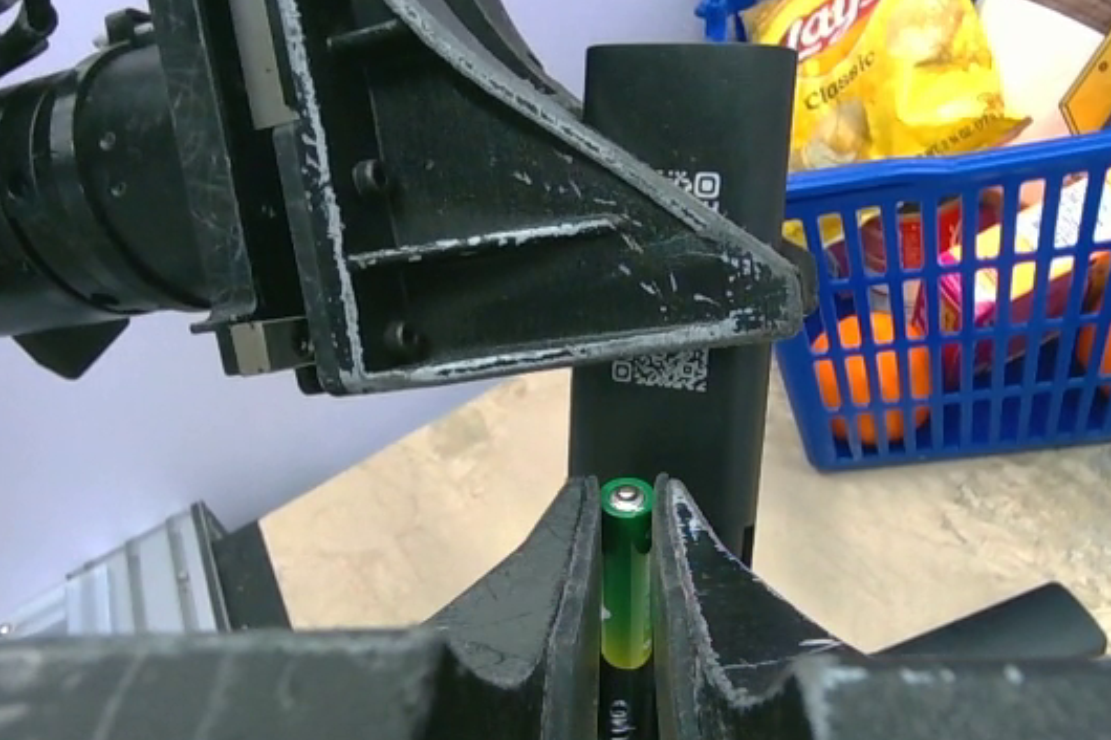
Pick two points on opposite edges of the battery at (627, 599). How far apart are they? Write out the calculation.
Actual size ≈ 3.5 cm
Opposite edges: (627, 479), (627, 669)
Apparent size = 669 - 479 = 190 px
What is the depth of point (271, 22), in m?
0.14
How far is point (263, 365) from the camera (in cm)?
14.0
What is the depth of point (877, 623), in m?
0.40
